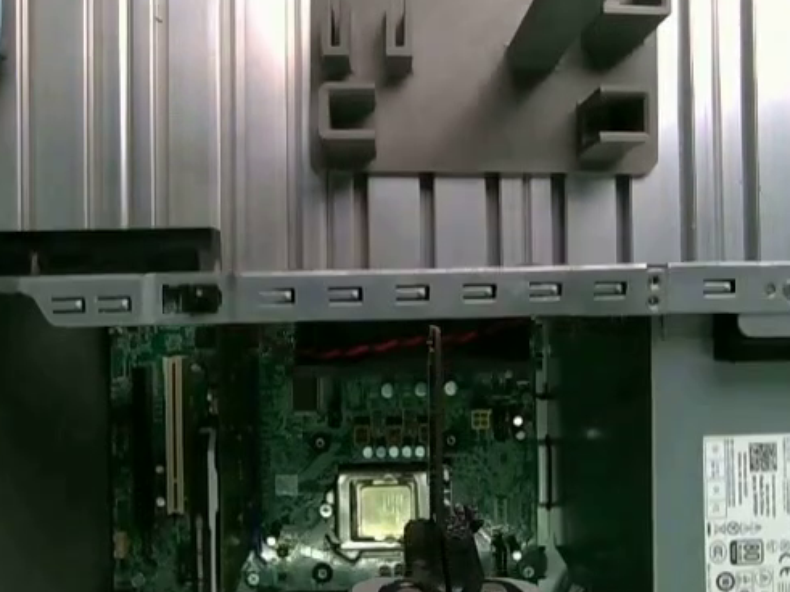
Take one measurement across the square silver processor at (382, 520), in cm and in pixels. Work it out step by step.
True size ≈ 4.6 cm
Endpoints: (382, 468), (382, 549)
Size in the image = 549 − 468 = 81 px
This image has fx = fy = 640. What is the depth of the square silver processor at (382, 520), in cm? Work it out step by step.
Depth = focal length × true size ÷ size in the image = 640 × 4.6 ÷ 81 = 36.3 cm
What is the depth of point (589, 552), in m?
0.304
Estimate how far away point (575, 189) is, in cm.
38.4
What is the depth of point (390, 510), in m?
0.361
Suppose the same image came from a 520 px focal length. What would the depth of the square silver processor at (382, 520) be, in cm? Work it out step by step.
Depth = focal length × true size ÷ size in the image = 520 × 4.6 ÷ 81 = 29.5 cm
